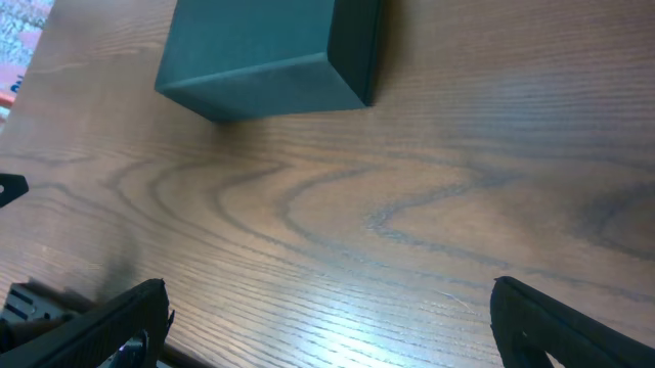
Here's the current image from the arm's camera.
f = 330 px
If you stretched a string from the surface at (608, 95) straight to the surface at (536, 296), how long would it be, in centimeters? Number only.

21

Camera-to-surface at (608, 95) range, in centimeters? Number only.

22

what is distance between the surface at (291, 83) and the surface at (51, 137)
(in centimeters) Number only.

58

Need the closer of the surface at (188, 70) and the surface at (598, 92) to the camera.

surface at (598, 92)

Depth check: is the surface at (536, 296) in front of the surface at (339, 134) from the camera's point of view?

Yes.

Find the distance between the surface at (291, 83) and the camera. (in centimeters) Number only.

27

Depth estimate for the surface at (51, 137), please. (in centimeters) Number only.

61

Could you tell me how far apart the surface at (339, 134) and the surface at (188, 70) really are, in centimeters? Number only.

15

